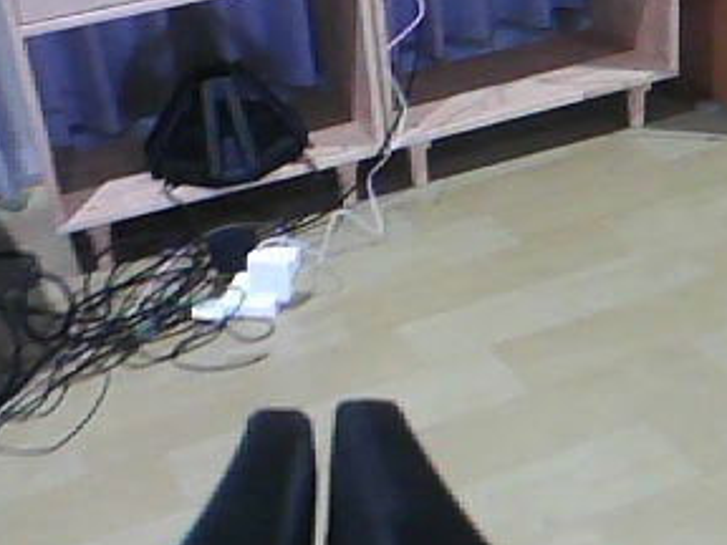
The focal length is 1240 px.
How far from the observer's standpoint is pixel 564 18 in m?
2.65

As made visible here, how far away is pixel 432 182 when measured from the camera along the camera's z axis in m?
2.33

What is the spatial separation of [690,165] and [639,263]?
1.184ft

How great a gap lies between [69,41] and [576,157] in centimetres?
97.3

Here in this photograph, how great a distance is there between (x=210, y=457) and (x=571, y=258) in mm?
696

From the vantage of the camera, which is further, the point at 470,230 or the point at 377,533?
the point at 470,230

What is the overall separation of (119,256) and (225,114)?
0.32 metres

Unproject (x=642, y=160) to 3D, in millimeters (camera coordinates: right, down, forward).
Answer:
(511, -207, 2305)

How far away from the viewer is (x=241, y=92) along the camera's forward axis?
2.13 meters

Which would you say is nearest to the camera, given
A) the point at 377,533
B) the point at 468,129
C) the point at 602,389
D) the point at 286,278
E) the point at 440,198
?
the point at 377,533

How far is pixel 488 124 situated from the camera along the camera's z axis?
2.50 metres

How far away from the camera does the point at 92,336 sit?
1.97 metres

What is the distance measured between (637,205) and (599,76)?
328mm

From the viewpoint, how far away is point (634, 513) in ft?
4.94

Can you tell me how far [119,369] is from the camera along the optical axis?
1889 millimetres

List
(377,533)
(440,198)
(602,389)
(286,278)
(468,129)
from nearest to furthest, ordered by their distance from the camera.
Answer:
(377,533), (602,389), (286,278), (440,198), (468,129)

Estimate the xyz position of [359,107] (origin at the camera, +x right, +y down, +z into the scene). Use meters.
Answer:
(-0.007, -0.299, 2.243)

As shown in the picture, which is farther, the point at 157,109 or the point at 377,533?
the point at 157,109

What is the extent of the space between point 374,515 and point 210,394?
68.11 inches

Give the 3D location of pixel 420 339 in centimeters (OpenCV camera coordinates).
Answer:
(8.4, 9.9, 187.3)

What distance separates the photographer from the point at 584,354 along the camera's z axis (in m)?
1.79

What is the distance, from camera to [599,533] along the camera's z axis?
1.48 m

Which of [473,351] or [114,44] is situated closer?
[473,351]
